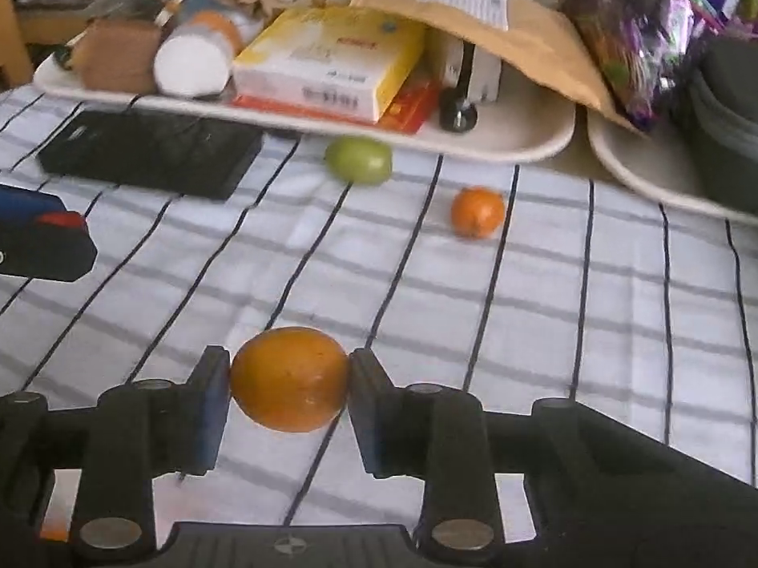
What's the minimum gripper opening that fits around the small orange fruit near (477, 211), in meters?
0.03 m

Which has the larger distance to the camera, the small orange fruit near (477, 211) or the cream tray near (538, 141)?
the cream tray

Range to the green fruit near (359, 159), in meters?
0.34 m

